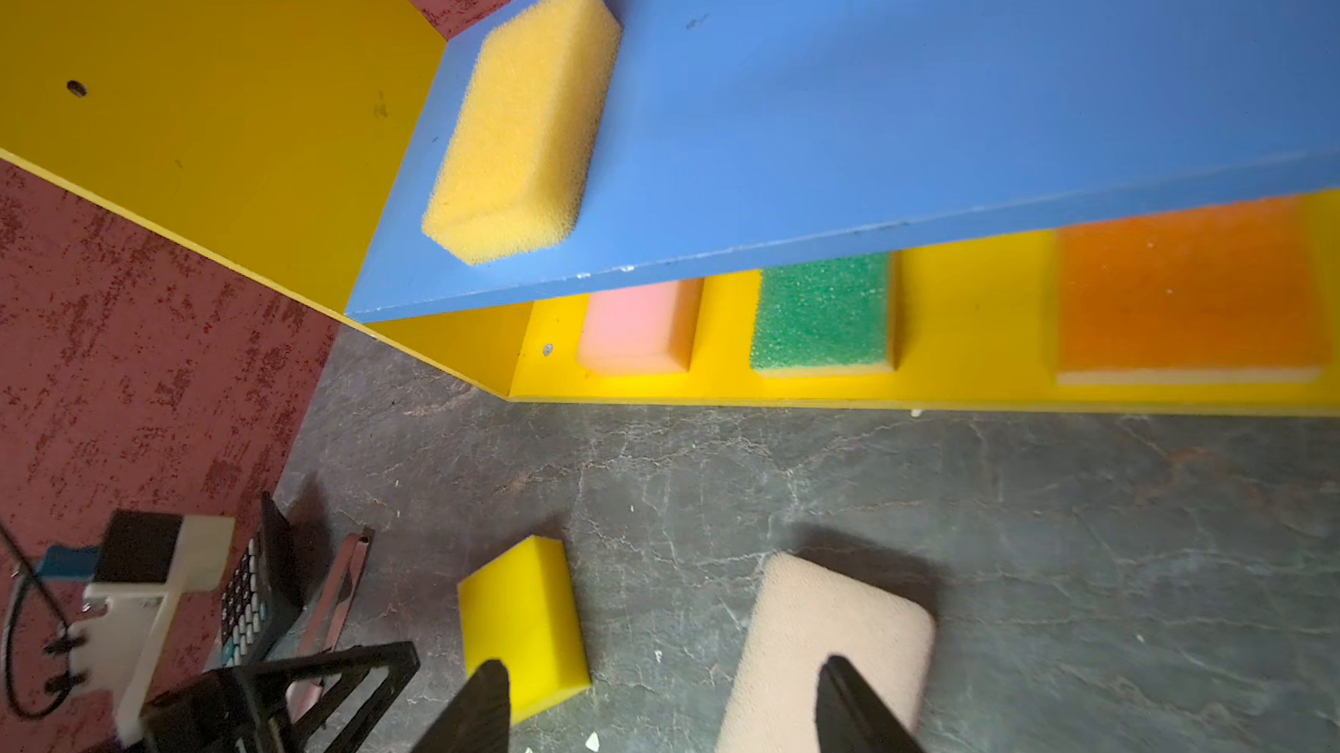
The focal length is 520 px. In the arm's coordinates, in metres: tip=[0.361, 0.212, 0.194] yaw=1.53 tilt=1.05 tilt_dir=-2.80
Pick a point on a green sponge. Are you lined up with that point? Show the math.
Green sponge: pixel (826, 323)
Going straight down, the gripper lands at: (872, 679)
Offset right in the image ≈ 0.015 m, ignoring height (the point only appears left of the landing spot because of the viewpoint)
Offset up in the image ≈ 0.149 m
Image right, in the arm's axes = (cos(yaw), sin(yaw)) = (cos(1.53), sin(1.53)) = (0.041, 0.999)
Image up, in the arm's axes = (-sin(yaw), cos(yaw)) = (-0.999, 0.041)
Move = offset right * image right + offset up * image up = 0.015 * (0.041, 0.999) + 0.149 * (-0.999, 0.041) = (-0.148, 0.021) m
New position = tip + move = (0.361, 0.212) + (-0.148, 0.021) = (0.213, 0.233) m
Length of the move = sqrt((-0.148)^2 + 0.021^2) = 0.149 m
Lined up (within 0.02 m)? 0.149 >= 0.02, so no
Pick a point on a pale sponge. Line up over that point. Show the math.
Pale sponge: pixel (511, 182)
Going straight down, the gripper lands at: (872, 679)
Offset right in the image ≈ -0.063 m
Offset up in the image ≈ 0.160 m
Image right, in the arm's axes = (cos(yaw), sin(yaw)) = (cos(1.53), sin(1.53)) = (0.041, 0.999)
Image up, in the arm's axes = (-sin(yaw), cos(yaw)) = (-0.999, 0.041)
Move = offset right * image right + offset up * image up = -0.063 * (0.041, 0.999) + 0.160 * (-0.999, 0.041) = (-0.162, -0.056) m
New position = tip + move = (0.361, 0.212) + (-0.162, -0.056) = (0.199, 0.156) m
Length of the move = sqrt((-0.162)^2 + (-0.056)^2) = 0.171 m
Lined up before the move (within 0.02 m)? 0.171 >= 0.02, so no
